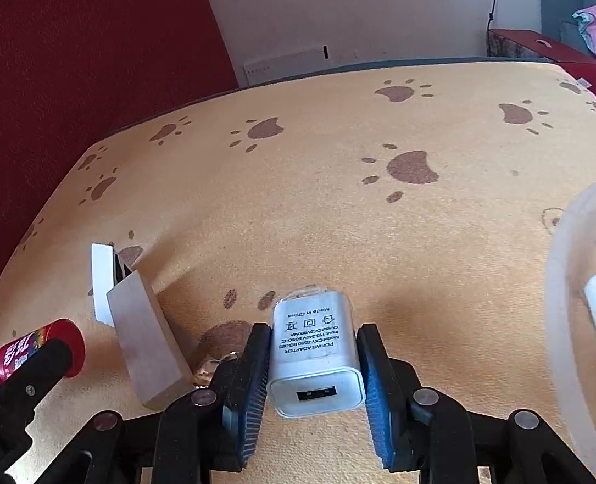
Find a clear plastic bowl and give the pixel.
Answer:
[589, 210]

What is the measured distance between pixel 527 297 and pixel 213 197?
24.3cm

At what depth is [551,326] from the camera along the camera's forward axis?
10.8 centimetres

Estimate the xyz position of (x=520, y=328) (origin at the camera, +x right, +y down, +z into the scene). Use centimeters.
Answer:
(11.3, 4.4, 14.2)

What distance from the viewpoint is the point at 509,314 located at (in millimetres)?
149

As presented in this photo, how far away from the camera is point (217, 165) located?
314 mm

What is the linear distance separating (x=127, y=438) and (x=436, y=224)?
0.20m

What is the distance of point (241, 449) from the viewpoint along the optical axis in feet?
0.22

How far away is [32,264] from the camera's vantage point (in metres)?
0.31

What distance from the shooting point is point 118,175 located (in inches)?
14.79

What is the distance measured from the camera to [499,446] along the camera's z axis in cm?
5.8

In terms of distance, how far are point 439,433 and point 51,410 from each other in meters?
0.26

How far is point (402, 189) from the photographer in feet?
0.75

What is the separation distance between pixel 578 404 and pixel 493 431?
63 millimetres

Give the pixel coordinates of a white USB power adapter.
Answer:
[316, 356]

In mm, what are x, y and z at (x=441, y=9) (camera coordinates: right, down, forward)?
(619, -1040, 1141)

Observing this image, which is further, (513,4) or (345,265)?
(513,4)

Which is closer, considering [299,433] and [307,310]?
[307,310]

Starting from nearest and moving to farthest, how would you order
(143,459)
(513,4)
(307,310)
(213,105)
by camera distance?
(143,459) < (307,310) < (213,105) < (513,4)
